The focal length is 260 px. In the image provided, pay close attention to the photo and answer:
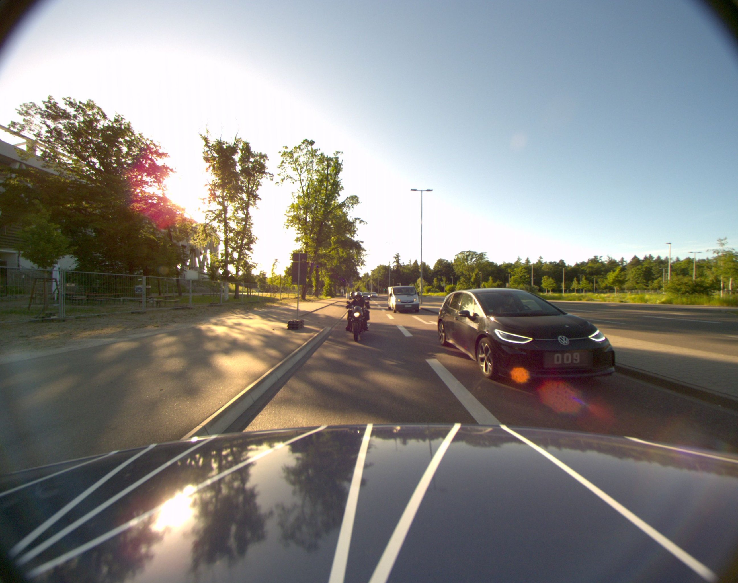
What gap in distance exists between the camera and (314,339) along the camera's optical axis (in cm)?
864

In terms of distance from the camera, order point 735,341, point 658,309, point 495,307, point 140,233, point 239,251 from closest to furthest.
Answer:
1. point 495,307
2. point 735,341
3. point 658,309
4. point 140,233
5. point 239,251

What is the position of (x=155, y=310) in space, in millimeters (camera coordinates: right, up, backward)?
(-13541, -1027, -16354)

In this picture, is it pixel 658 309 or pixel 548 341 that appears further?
pixel 658 309

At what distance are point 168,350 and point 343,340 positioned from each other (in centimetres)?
496

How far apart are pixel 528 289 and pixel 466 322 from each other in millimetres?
43179

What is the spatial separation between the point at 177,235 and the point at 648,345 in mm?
42309

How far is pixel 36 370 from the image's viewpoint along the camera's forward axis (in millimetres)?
4929

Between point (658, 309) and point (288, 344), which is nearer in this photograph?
point (288, 344)

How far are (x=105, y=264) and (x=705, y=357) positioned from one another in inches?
1487

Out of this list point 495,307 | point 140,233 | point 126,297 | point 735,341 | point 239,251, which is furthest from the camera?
point 239,251

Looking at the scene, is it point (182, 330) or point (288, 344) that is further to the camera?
point (182, 330)

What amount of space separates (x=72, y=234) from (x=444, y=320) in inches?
1253

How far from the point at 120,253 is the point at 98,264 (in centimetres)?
189

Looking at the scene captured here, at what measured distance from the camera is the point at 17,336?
7690 millimetres

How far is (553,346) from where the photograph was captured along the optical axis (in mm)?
3890

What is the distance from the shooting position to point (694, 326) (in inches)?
403

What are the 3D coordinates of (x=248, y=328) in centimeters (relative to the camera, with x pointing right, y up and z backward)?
(-498, -140, -1055)

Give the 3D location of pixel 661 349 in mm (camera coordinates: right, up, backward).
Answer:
(7434, -1401, -6611)

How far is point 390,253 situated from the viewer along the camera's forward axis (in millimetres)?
57121

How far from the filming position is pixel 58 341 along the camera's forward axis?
7397mm

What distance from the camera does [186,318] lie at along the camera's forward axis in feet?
43.1

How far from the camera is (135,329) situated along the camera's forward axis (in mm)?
9690
